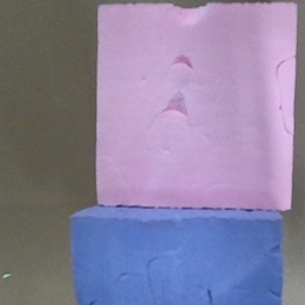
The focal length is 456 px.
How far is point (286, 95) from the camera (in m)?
0.133
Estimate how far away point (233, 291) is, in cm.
12.2
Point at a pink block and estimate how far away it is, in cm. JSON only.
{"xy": [195, 108], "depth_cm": 13.7}
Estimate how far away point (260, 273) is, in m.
0.122
